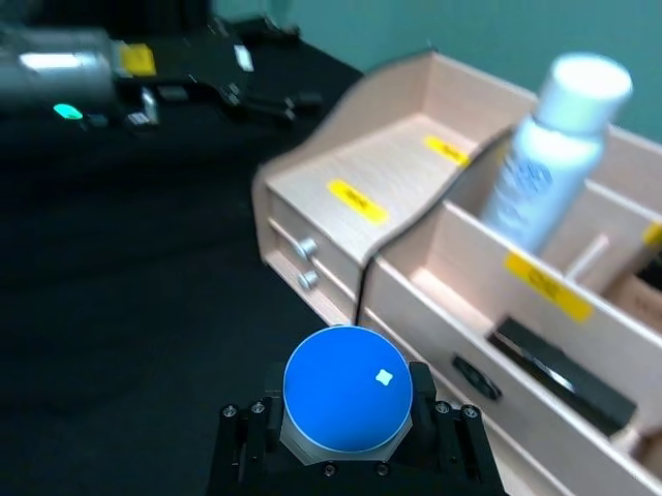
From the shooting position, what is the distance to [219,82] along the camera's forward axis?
0.985 ft

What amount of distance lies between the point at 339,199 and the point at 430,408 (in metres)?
0.17

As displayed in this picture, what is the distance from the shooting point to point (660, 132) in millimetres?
376

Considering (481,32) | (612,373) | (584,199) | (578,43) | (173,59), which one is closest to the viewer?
(612,373)

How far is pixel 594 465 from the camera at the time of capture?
17.6 centimetres

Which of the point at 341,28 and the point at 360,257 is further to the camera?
the point at 341,28

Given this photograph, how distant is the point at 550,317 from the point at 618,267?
0.06 m

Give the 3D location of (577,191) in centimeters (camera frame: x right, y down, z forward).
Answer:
(13.4, -3.0, 21.7)

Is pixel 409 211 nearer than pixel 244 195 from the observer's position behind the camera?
Yes

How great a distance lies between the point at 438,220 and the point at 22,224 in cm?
36.7

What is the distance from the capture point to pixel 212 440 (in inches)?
9.76

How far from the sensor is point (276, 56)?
66.4cm

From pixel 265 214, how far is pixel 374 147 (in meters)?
0.10

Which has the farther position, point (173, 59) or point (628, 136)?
point (173, 59)

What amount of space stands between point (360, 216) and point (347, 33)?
18.87 inches

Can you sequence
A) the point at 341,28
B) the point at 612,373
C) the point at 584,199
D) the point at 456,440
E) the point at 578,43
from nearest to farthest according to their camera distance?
the point at 456,440 → the point at 612,373 → the point at 584,199 → the point at 578,43 → the point at 341,28

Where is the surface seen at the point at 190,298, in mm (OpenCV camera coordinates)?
(-108, 39, 320)

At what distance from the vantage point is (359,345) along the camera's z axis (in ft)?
0.51

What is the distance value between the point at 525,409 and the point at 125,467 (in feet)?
0.73

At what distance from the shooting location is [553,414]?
0.18 metres

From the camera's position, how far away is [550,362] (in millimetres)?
223

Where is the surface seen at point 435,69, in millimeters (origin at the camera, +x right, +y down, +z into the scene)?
(90, -151, 341)

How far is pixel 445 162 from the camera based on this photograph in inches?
12.65
